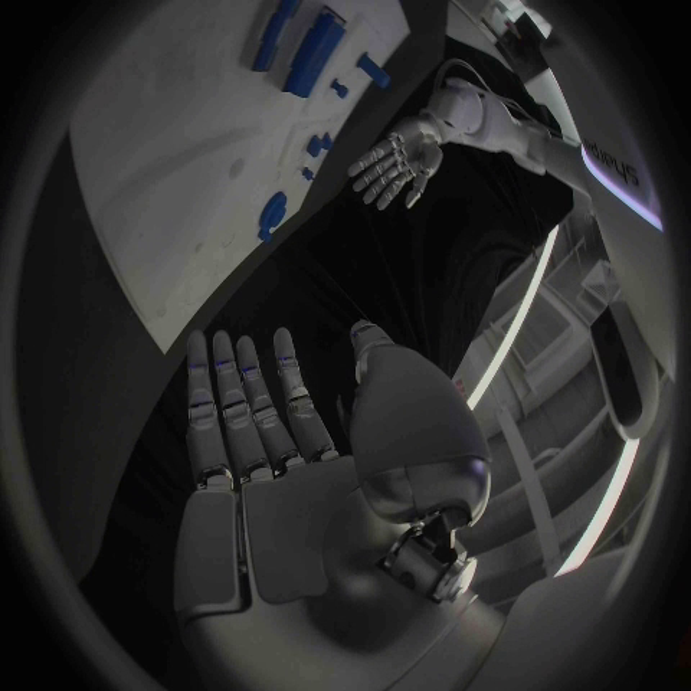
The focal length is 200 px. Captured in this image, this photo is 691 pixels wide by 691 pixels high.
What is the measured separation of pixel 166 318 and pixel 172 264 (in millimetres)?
86

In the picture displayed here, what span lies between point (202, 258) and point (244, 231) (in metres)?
0.09

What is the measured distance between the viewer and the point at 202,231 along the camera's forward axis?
0.17m

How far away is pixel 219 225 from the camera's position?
0.20 metres

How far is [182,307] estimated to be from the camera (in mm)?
224

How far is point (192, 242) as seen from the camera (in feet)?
0.54

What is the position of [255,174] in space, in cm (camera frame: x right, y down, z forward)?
(-10.9, -17.6, 20.0)

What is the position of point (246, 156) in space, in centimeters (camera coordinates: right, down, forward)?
(-10.1, -16.4, 15.7)

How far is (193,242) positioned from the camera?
16.6 cm

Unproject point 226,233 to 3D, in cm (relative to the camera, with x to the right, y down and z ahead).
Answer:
(-16.2, -12.7, 23.2)

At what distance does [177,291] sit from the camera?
19.3cm

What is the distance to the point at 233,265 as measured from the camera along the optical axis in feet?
1.01

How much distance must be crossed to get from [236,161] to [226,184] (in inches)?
0.89

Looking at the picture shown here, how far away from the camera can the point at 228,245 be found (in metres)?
0.26

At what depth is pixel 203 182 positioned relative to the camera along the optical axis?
123 millimetres
